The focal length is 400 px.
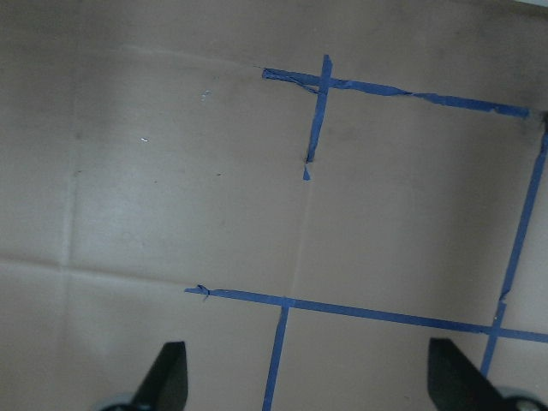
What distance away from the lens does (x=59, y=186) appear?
42.5cm

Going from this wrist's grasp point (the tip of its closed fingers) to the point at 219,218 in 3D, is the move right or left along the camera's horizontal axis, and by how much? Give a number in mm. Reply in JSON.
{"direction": "left", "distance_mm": 72}

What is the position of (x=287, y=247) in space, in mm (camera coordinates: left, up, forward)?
(-13, -46, 436)

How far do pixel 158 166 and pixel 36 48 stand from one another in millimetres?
169

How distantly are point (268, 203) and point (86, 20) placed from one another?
10.22 inches

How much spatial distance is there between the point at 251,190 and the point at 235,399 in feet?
0.812

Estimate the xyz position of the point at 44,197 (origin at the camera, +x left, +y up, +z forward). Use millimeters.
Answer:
(249, 9, 427)

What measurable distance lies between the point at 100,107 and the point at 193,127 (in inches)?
3.82

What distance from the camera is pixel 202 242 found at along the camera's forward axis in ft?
1.427

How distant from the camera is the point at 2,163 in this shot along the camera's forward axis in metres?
0.420

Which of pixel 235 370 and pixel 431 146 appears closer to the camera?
pixel 431 146

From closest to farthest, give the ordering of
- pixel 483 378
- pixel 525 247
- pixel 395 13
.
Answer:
pixel 483 378, pixel 395 13, pixel 525 247

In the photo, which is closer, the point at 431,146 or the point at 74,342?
the point at 431,146

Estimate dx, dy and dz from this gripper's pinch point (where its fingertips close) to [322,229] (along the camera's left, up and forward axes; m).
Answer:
(-0.039, 0.032, 0.272)

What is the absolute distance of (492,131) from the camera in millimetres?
415

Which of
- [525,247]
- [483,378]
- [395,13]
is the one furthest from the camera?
[525,247]

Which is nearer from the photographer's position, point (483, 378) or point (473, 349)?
point (483, 378)

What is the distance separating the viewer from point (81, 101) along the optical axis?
41.0 cm

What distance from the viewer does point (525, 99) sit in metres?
0.409

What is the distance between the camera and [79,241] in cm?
43.5

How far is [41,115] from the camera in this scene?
0.412 meters

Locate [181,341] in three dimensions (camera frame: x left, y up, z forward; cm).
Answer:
(10.8, -15.5, 45.4)

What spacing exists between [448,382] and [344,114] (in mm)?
322

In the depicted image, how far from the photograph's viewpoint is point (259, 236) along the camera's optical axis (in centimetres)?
43.4

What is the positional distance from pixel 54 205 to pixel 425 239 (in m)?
0.403

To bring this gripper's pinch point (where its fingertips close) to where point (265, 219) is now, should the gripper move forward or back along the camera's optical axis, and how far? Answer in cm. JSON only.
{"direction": "forward", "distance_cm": 27.1}

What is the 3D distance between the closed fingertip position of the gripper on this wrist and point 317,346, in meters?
0.314
